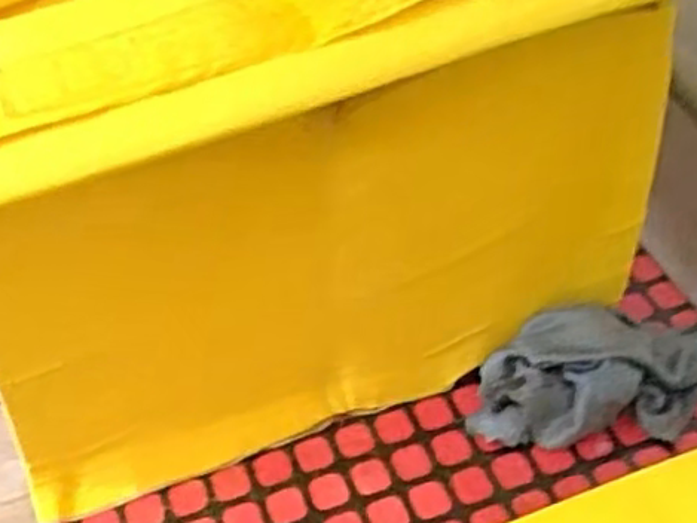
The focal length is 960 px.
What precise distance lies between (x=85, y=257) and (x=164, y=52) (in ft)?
0.32

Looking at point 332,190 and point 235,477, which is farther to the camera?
point 235,477

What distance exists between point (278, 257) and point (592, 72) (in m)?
0.18

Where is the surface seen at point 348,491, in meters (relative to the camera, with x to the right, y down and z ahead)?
(0.000, 0.130, 0.545)

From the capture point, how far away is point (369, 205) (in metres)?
0.49

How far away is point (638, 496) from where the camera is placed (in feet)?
1.55

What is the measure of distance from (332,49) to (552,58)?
4.11 inches

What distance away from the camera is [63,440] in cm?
51.5

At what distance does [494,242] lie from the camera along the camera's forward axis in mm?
539

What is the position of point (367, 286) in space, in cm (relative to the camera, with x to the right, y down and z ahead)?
(1.1, 1.4, 53.5)

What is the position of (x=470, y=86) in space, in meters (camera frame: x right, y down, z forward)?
(0.057, -0.082, 0.453)

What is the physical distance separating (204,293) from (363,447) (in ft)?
0.50

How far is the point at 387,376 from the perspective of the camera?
581 millimetres

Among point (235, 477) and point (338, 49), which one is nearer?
point (338, 49)

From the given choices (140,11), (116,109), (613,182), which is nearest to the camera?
(116,109)

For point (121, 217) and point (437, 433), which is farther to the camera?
point (437, 433)

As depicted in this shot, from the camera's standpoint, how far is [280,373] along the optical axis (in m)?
0.55

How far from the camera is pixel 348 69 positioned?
1.408ft

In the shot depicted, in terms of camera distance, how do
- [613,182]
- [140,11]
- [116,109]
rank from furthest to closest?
1. [613,182]
2. [140,11]
3. [116,109]

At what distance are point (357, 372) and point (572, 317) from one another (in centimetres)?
13.4

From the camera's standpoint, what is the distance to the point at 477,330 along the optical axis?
580 millimetres

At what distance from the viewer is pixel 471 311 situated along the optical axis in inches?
22.42

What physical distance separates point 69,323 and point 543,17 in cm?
27.8
